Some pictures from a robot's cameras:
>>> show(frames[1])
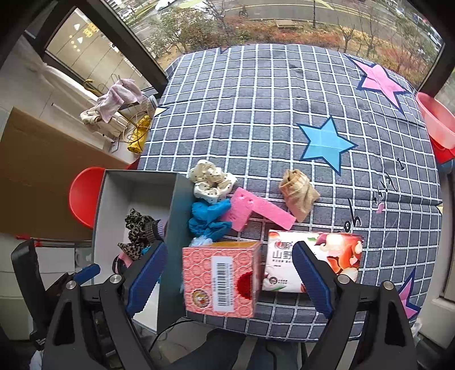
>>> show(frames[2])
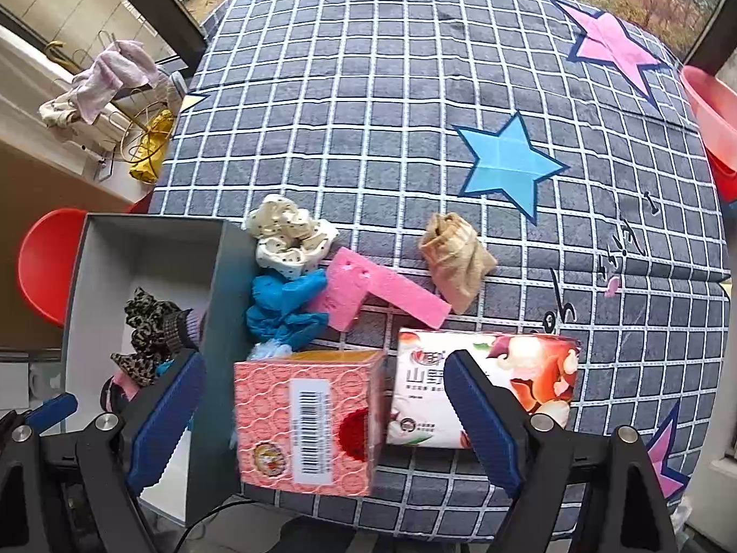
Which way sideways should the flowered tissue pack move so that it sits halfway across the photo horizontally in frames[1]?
Left
